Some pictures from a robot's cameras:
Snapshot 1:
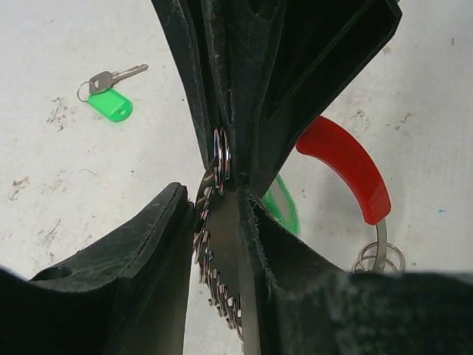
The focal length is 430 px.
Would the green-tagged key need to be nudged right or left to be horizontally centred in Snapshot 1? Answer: right
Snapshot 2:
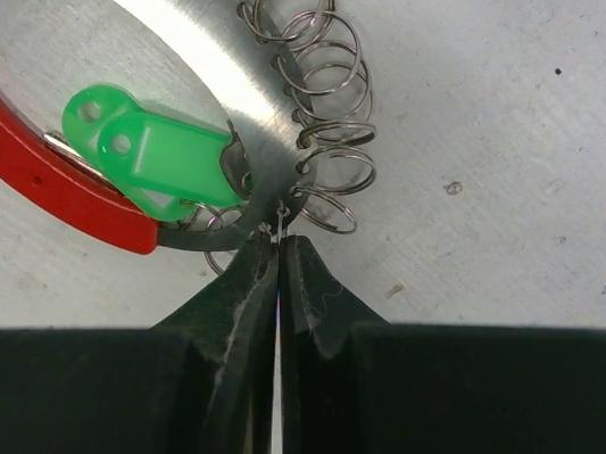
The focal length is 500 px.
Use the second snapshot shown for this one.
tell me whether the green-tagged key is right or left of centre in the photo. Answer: left
